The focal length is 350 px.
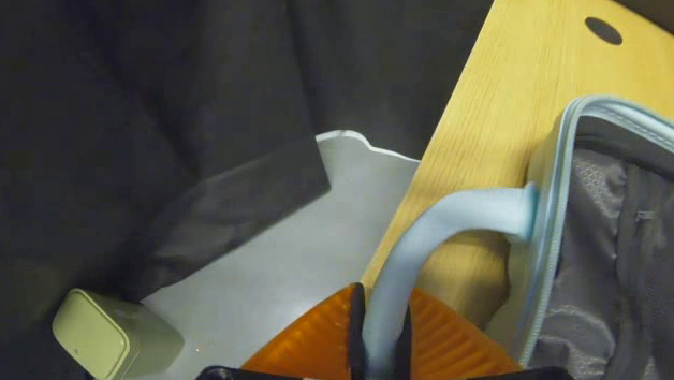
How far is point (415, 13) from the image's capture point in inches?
19.71

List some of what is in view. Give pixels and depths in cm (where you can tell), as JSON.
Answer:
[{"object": "suitcase", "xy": [645, 260], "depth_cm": 13.7}, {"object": "yellow wooden tabletop", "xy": [527, 67], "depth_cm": 24.2}, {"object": "pale blue handle", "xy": [414, 260], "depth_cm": 12.6}, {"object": "small pale green box", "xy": [103, 335]}]

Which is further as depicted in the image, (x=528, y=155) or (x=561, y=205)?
(x=528, y=155)

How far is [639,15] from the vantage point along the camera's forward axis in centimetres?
29.8

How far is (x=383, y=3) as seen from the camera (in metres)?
0.49

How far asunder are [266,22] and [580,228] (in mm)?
514

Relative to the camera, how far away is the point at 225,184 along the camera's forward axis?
2.207ft

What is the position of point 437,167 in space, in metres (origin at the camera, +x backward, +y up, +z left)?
(-0.197, 0.014, -0.059)

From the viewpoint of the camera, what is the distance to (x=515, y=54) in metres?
0.25

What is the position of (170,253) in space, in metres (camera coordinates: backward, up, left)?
(-0.649, -0.159, 0.349)

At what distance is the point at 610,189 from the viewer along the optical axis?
0.16 metres

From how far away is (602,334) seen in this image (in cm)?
11.7

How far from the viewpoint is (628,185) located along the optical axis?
0.505 ft

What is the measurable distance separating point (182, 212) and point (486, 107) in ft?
1.97

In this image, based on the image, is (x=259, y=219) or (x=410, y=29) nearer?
(x=410, y=29)

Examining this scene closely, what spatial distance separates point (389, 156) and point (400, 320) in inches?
32.41

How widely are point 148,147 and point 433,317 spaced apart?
0.52m

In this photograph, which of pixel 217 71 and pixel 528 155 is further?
pixel 217 71
